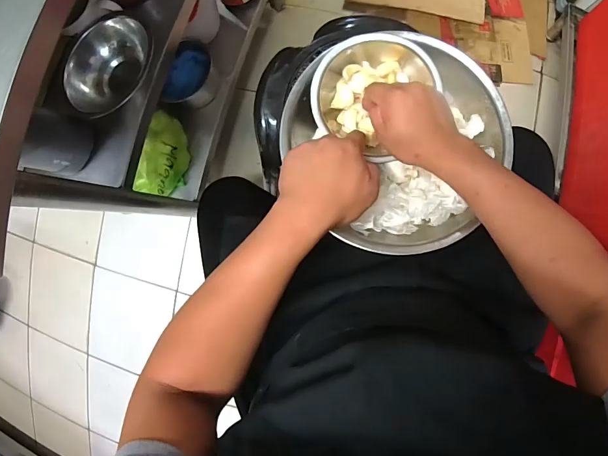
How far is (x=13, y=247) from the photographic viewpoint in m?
1.172

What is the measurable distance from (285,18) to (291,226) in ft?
3.054

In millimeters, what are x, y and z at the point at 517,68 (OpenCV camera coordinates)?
(627, -493, 1017)

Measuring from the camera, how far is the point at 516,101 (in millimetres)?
1052

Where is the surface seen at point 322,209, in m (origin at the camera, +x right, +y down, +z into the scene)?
(0.019, -0.018, 0.413)

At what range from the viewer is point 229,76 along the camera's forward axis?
0.918 meters

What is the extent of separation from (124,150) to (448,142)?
48.2 centimetres

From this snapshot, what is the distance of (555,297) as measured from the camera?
33.9cm

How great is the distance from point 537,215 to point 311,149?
254mm

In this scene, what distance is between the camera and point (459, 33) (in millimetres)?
1064

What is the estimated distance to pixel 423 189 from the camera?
525mm

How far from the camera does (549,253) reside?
1.146 feet

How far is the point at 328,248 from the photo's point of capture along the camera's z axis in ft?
1.811

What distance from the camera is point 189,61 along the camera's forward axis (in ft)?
2.793

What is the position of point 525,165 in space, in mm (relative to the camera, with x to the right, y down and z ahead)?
(366, -109, 591)

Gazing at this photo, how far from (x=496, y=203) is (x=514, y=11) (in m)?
1.008
